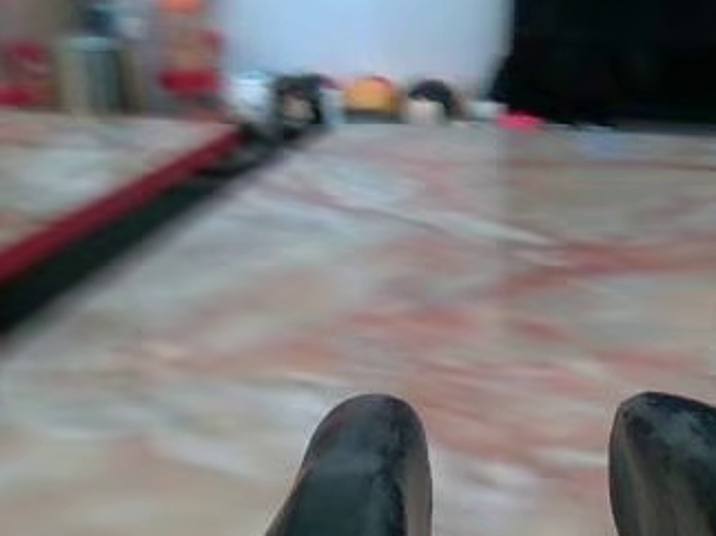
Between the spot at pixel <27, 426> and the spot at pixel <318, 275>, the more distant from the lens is the spot at pixel <318, 275>.
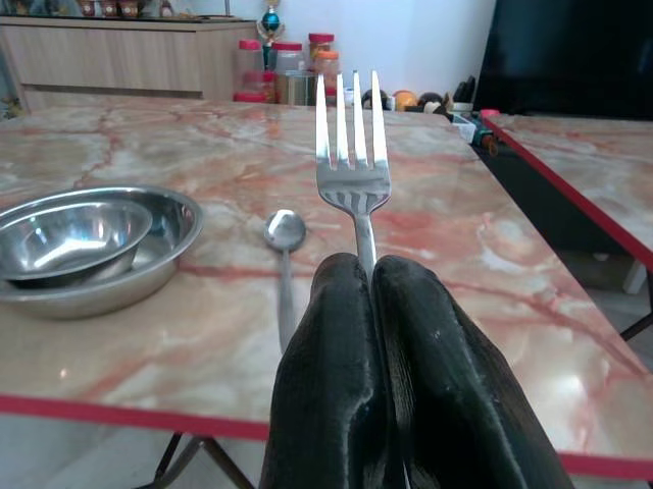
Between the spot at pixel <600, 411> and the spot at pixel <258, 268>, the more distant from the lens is the spot at pixel <258, 268>.
